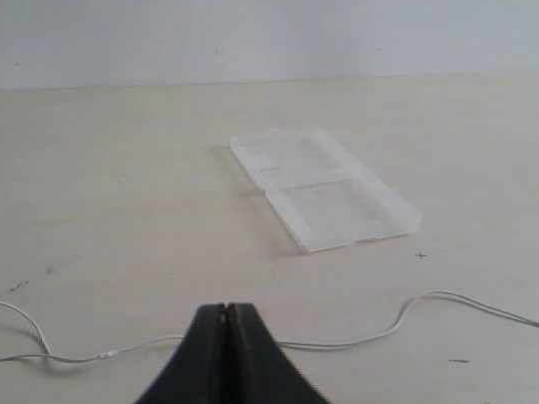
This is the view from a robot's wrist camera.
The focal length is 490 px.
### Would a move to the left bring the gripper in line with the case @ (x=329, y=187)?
Nope

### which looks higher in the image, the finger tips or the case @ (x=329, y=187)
The case @ (x=329, y=187)

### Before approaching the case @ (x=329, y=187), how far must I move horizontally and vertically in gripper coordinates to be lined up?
4.2 in right, then 3.2 in down

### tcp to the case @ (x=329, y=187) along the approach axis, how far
14.5 in

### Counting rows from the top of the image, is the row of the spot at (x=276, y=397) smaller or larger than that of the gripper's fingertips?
Larger

